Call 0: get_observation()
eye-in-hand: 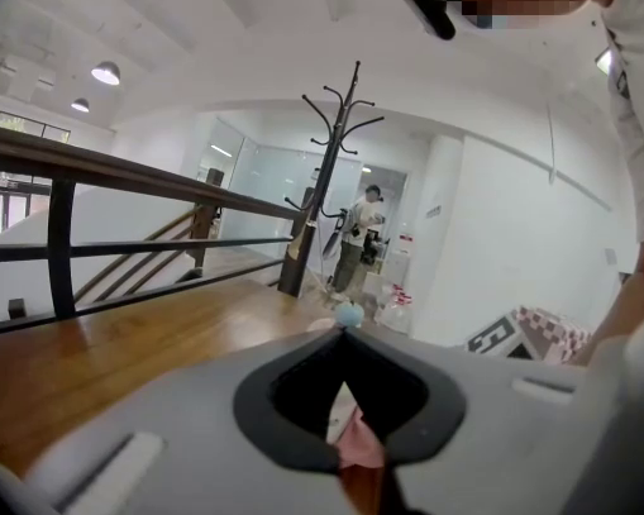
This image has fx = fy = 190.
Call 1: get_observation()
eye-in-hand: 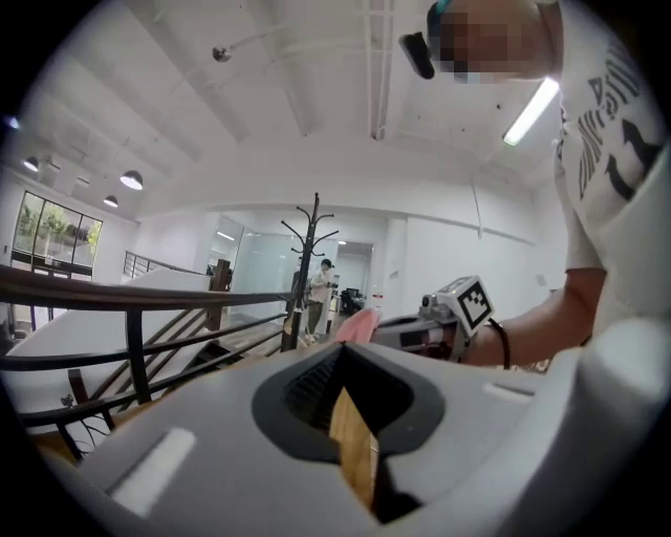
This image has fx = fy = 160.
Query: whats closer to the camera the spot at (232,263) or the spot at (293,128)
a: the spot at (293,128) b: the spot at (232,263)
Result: a
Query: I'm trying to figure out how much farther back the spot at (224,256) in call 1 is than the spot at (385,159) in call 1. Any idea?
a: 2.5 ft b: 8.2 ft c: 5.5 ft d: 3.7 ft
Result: c
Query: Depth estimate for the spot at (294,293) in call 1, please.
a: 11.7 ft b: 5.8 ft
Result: b
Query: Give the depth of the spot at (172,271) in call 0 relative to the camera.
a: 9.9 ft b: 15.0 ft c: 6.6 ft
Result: c
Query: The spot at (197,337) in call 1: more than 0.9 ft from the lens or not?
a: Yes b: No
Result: a
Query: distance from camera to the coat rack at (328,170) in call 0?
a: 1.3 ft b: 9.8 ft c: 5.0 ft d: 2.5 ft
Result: d
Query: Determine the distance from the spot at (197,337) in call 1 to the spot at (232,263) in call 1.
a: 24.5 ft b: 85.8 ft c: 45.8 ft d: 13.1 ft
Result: d
